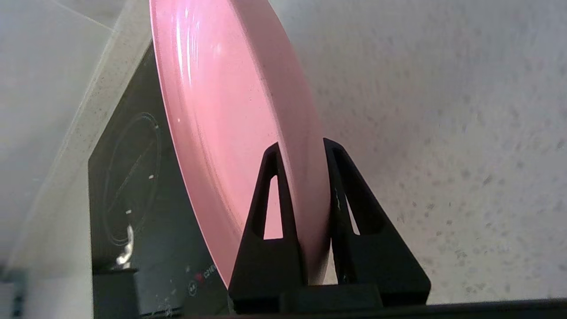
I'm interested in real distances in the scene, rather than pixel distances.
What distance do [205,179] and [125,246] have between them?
0.279 metres

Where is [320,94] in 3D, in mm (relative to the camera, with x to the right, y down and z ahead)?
(30, -57, 237)

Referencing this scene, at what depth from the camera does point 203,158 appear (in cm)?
23.5

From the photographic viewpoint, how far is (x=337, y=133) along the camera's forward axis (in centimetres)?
21.5

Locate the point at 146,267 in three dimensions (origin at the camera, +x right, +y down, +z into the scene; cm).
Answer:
(-17.0, 12.8, 35.5)

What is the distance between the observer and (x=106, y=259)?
1.568ft

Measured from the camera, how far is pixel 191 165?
0.239 metres

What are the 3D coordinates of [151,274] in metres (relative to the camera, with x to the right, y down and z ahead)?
(-0.158, 0.132, 0.341)

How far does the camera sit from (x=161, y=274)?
0.322 metres

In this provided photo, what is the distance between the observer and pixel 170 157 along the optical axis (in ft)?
1.204

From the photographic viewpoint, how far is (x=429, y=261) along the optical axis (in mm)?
160

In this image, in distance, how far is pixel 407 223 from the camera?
0.563 feet

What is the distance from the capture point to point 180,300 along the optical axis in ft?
0.928
